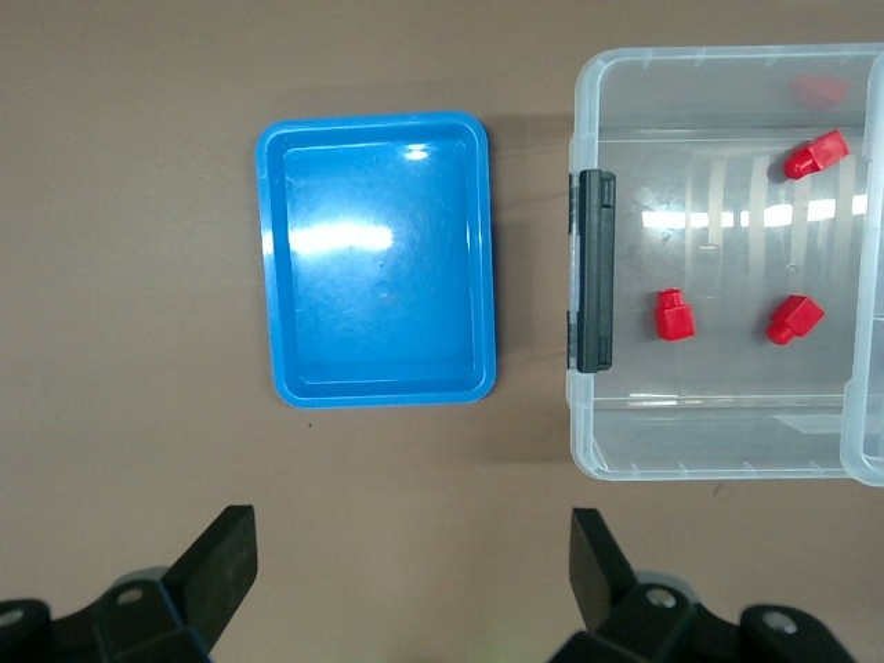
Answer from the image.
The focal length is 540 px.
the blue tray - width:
0.261 m
